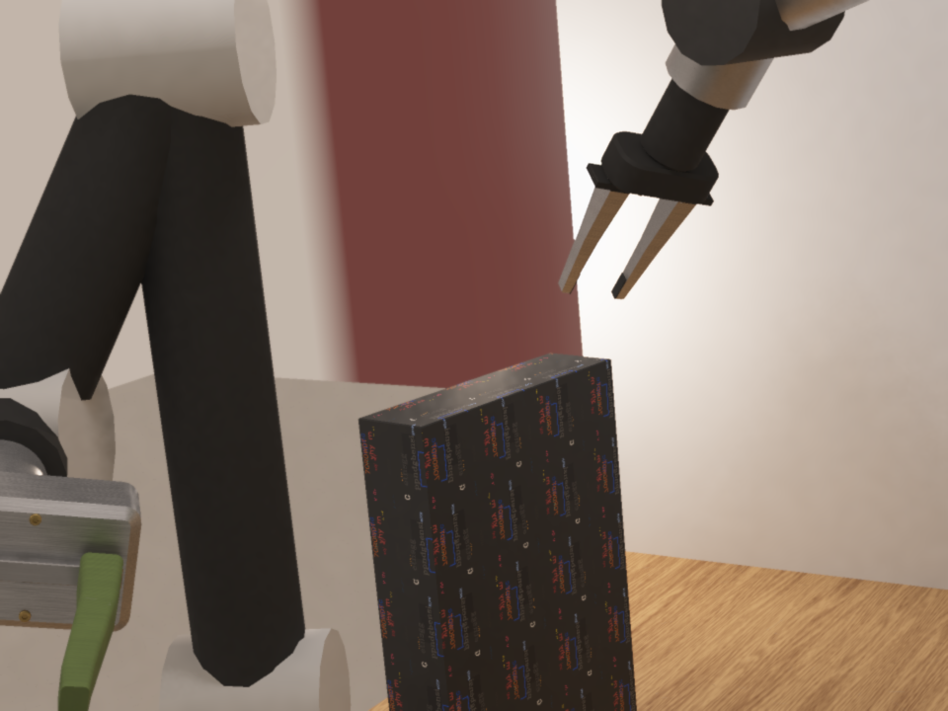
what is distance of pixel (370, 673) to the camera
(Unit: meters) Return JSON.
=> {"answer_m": 3.76}
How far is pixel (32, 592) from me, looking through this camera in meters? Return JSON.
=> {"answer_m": 0.69}
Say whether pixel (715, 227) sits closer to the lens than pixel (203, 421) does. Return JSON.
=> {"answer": false}
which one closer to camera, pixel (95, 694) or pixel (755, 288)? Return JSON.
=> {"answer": "pixel (755, 288)"}
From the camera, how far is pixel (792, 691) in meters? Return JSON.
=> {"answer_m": 1.30}
